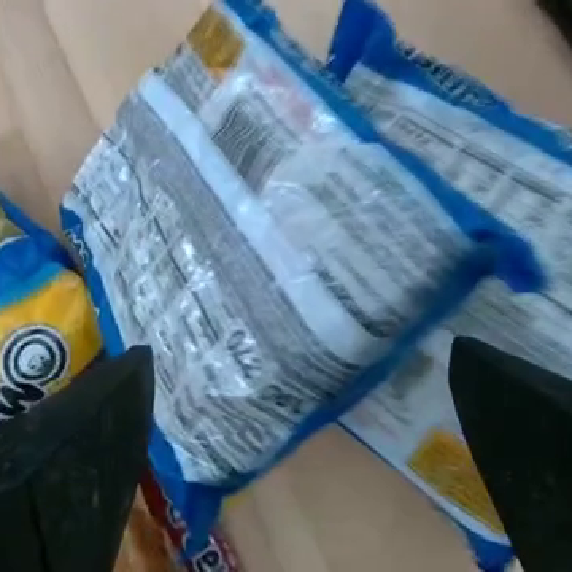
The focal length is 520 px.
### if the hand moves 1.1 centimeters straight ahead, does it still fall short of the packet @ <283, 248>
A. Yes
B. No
A

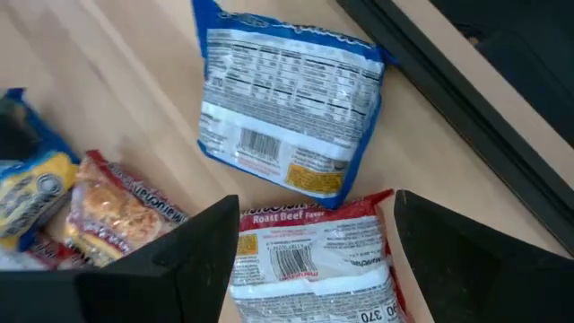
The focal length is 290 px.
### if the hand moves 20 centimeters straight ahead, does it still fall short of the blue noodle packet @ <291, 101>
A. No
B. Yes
A

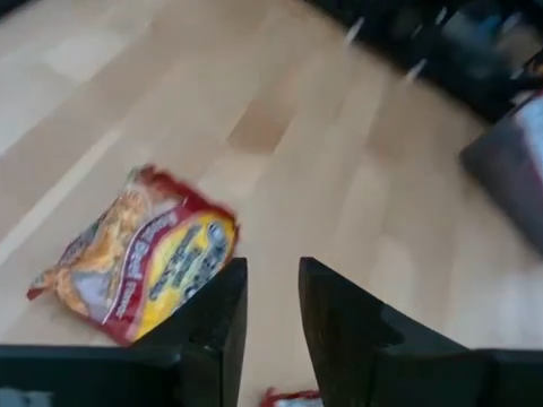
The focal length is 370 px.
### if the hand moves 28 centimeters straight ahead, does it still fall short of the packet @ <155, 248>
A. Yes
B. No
B

